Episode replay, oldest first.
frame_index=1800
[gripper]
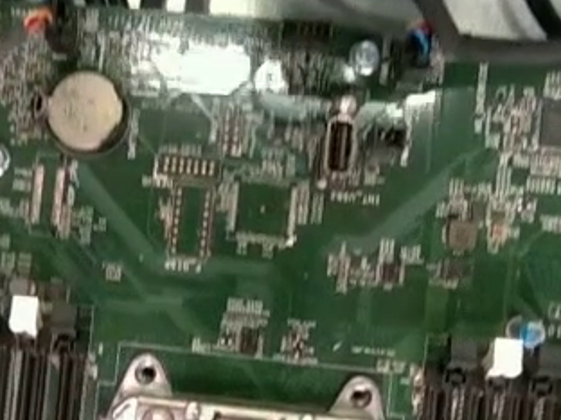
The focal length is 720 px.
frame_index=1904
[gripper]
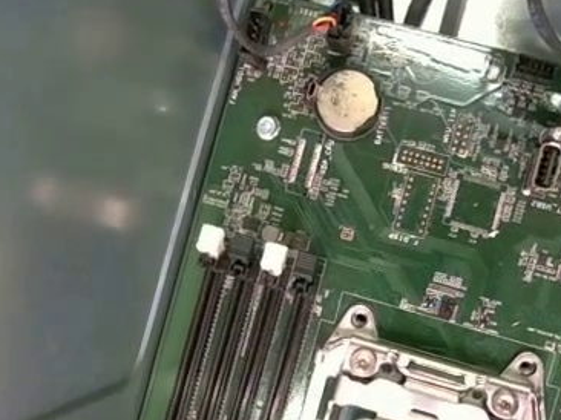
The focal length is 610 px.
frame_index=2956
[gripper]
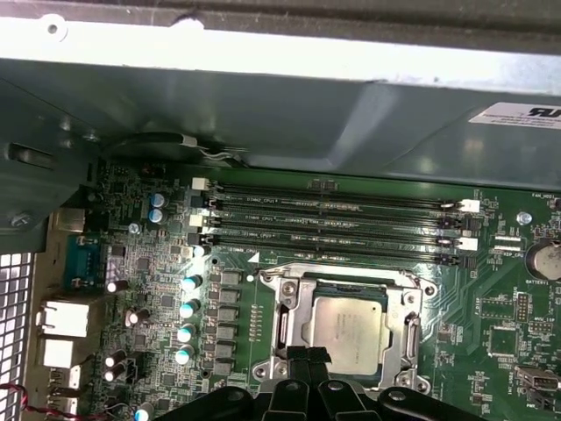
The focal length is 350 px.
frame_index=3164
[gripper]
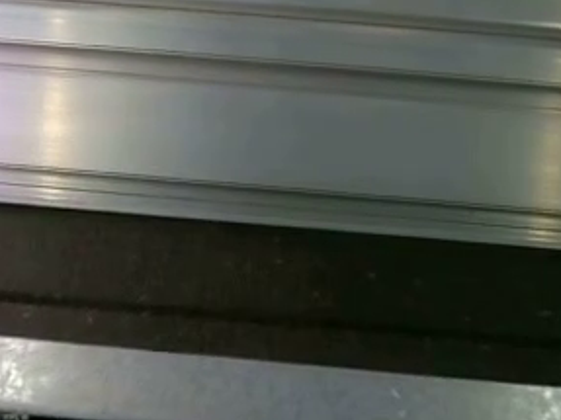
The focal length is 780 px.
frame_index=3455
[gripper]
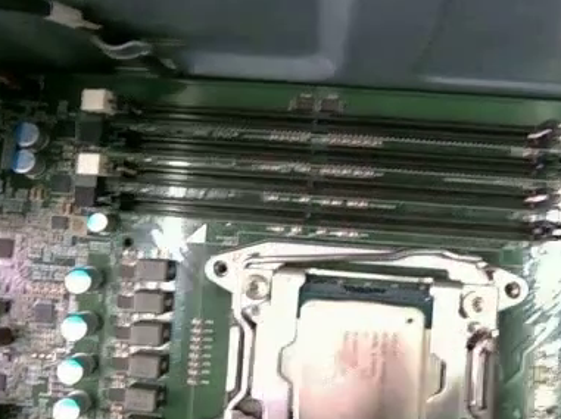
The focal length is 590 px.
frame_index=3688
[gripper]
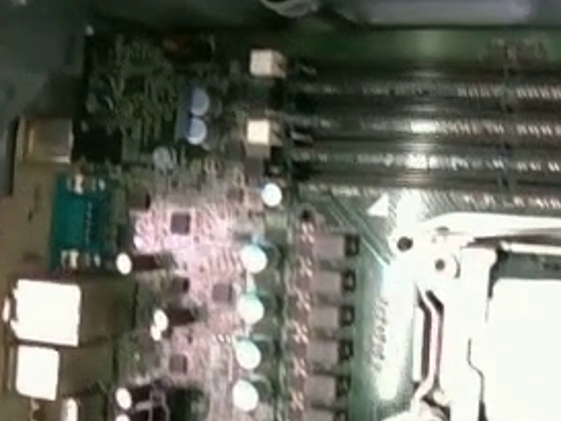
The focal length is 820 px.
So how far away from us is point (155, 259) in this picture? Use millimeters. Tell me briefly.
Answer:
Depth: 270 mm.
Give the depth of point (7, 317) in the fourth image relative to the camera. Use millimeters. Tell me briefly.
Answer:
It's 67 mm away.
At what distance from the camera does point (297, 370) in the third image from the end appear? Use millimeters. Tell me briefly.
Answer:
Depth: 68 mm.
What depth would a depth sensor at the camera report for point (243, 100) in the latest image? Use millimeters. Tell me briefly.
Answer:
About 258 mm from the camera.
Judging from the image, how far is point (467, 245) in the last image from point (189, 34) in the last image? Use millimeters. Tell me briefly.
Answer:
Roughly 111 mm.
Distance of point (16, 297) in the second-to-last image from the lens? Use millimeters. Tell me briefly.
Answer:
Looks like 196 mm.
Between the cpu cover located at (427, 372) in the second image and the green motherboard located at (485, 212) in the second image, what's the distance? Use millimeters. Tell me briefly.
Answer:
roughly 54 mm
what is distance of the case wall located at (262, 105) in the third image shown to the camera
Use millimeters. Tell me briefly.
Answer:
Approximately 112 mm.
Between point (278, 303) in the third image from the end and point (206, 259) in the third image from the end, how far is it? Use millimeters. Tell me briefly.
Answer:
8 mm or so.
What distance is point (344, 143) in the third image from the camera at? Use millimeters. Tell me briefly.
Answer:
Roughly 142 mm.
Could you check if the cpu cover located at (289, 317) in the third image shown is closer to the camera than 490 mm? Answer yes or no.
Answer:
Yes
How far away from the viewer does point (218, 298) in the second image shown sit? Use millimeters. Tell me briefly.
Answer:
201 mm or so.
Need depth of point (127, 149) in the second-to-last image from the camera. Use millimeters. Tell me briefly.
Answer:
About 191 mm.
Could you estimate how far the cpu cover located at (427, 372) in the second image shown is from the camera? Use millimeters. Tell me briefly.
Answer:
I'd say 182 mm.
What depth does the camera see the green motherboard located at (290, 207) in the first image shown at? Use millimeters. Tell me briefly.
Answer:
About 189 mm.
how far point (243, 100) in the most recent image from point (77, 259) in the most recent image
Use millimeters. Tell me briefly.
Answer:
About 76 mm.
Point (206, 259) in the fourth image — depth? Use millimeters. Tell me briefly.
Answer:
69 mm or so.
